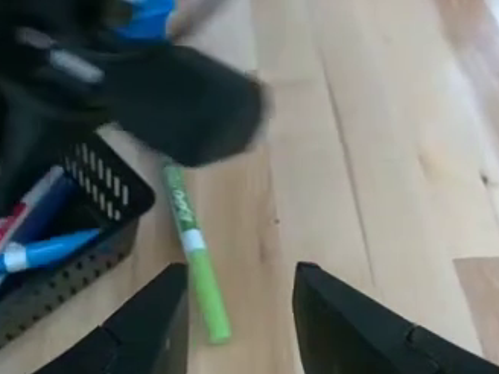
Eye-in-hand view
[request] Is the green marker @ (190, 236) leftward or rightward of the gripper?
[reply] Left, as far as I can tell.
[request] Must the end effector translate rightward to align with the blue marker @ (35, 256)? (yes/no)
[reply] No.
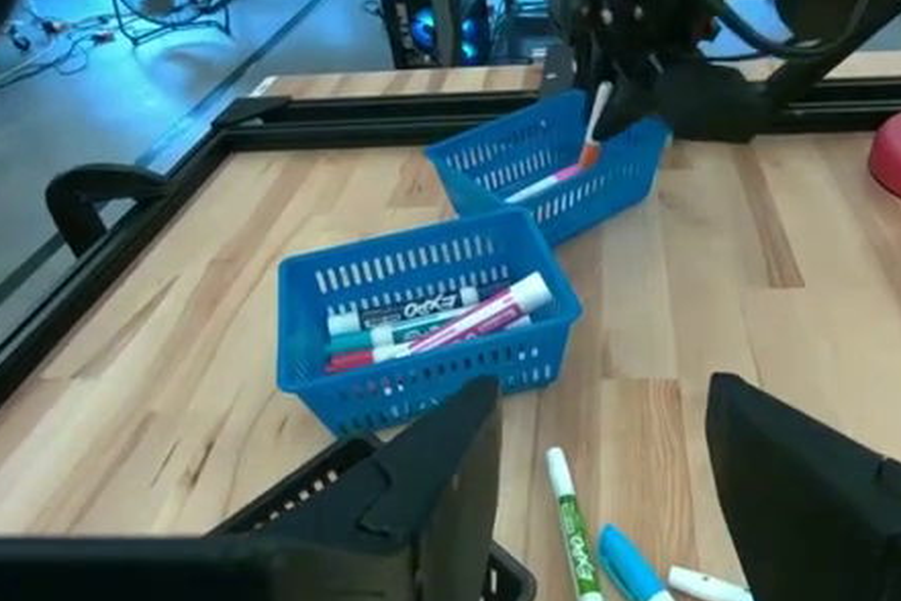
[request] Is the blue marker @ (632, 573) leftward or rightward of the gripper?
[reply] Right, as far as I can tell.
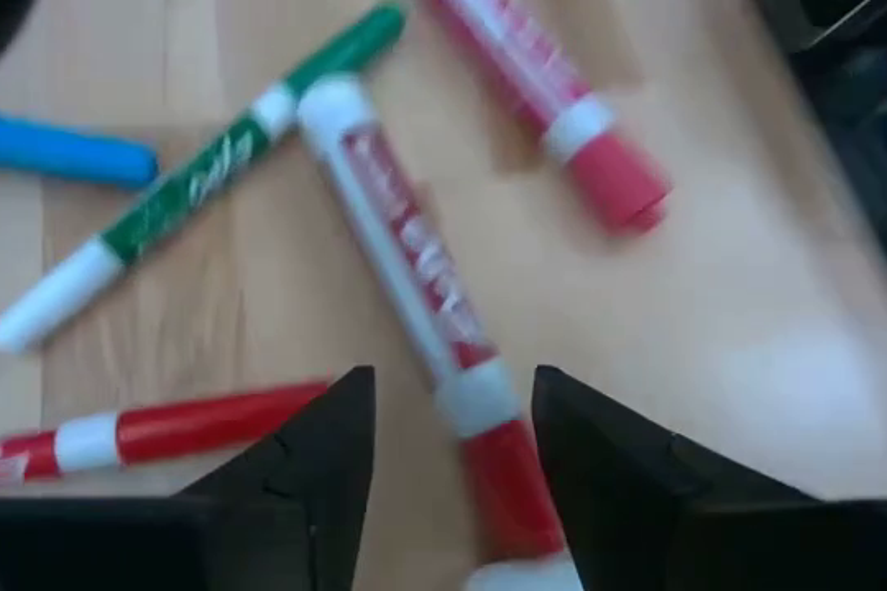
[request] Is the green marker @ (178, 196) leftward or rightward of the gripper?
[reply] Left, as far as I can tell.
